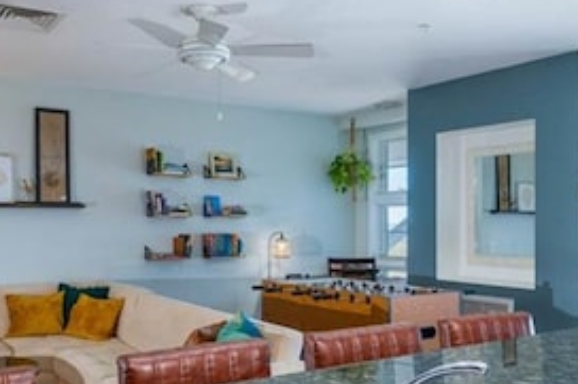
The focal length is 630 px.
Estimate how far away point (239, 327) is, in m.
3.023
